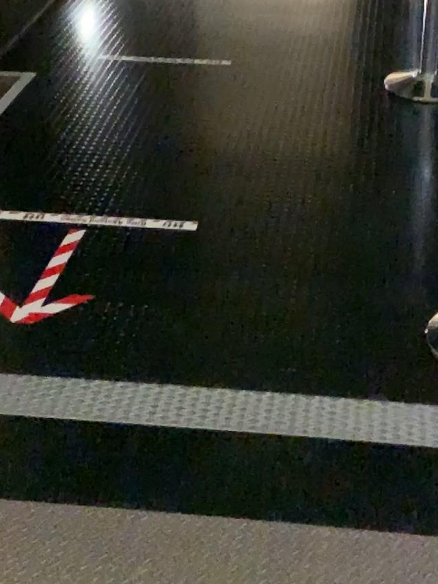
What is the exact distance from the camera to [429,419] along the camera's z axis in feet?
8.40

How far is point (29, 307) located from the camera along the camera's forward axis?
9.91ft

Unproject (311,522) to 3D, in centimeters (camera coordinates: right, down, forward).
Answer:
(19, 47, 231)

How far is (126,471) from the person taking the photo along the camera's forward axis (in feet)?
8.06

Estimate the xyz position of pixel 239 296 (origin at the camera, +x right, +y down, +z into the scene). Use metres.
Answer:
(0.06, 0.01, 3.06)

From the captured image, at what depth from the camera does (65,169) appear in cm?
387

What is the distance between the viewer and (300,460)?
2482mm

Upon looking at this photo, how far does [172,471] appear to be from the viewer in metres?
2.46

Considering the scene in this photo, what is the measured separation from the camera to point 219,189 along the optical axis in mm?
3654

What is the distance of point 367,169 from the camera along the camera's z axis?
3717 millimetres

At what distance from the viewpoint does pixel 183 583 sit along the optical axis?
7.17ft

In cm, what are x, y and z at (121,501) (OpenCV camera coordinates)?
(-20, 43, 238)
